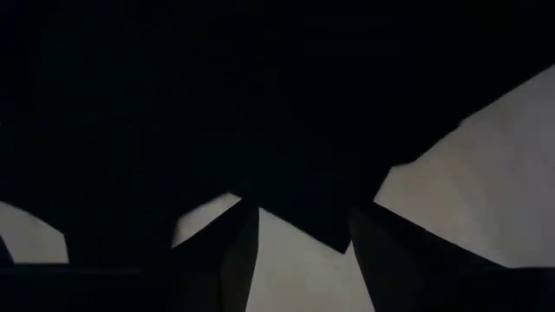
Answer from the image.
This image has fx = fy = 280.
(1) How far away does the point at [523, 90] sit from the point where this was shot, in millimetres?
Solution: Somewhere near 144 mm.
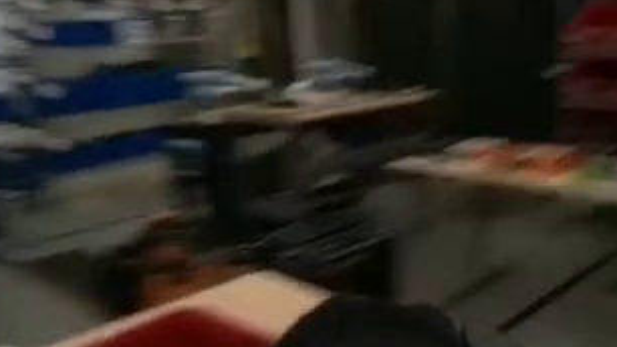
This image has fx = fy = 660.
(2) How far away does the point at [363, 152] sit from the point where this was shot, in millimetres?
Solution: Somewhere near 3916 mm.
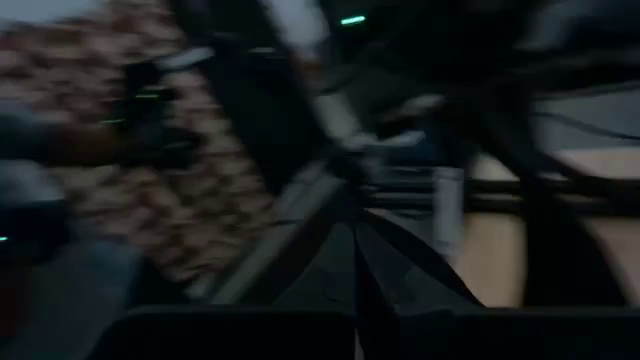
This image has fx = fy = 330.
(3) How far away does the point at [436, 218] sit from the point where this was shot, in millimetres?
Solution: Somewhere near 662 mm.
